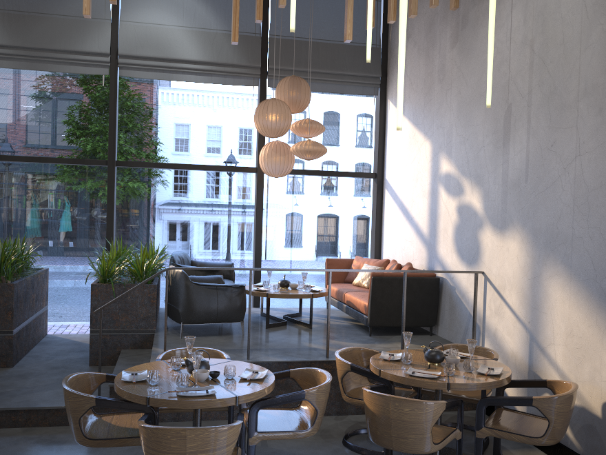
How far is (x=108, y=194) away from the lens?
27.6 feet

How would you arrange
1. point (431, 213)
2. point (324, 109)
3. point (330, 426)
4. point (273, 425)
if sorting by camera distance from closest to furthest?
point (273, 425) < point (330, 426) < point (431, 213) < point (324, 109)

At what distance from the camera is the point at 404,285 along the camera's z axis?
5996mm

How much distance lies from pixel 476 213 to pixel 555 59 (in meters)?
1.79

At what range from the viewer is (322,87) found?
9020 mm

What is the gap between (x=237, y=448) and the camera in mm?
3800

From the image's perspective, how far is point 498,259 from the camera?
5.88 metres

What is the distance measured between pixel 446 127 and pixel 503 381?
3.52 meters

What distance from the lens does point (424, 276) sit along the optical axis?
7028mm

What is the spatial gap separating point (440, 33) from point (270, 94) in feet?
64.2

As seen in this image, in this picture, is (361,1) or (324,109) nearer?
(361,1)

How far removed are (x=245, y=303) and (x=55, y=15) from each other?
4779 millimetres

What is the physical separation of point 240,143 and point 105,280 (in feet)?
64.5

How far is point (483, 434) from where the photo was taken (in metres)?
4.31

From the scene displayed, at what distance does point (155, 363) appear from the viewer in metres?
4.58

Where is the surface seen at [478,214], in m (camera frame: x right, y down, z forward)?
(1.81, -0.14, 6.31)

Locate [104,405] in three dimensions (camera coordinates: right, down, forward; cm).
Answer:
(-126, 113, 386)

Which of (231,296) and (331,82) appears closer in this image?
(231,296)

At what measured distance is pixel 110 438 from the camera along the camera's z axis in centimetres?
389

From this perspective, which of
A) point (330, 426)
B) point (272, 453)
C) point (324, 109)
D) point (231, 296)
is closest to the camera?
point (272, 453)

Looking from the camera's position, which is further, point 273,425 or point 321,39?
point 321,39

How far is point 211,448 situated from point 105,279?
12.7ft

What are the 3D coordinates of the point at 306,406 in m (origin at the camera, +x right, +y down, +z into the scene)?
(0.02, 1.34, 4.58)
